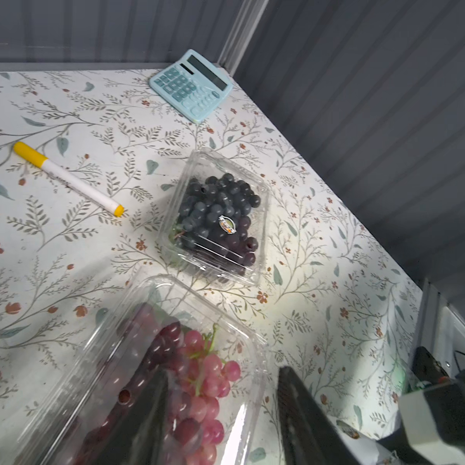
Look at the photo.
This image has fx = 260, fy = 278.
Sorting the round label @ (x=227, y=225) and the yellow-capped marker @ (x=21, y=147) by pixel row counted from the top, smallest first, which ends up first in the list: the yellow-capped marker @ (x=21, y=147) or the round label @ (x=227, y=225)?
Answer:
The yellow-capped marker
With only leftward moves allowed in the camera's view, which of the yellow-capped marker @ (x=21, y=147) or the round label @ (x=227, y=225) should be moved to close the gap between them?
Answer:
The round label
